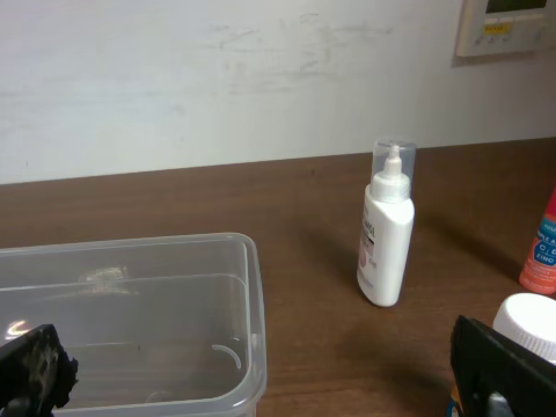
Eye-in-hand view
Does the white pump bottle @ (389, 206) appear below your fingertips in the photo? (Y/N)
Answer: N
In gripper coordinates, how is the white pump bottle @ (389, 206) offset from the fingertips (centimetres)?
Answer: 11.0 centimeters to the right; 4.5 centimeters down; 18.5 centimeters forward
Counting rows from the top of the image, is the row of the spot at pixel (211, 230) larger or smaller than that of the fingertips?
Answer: smaller
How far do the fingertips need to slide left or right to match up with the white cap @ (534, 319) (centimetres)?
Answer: 13.2 centimeters to the right
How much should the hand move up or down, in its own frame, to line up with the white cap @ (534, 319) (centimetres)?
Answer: 4.4 centimeters down
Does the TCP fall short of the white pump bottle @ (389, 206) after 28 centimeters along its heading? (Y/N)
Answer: N
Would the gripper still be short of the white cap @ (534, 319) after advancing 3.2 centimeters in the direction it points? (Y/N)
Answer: Y
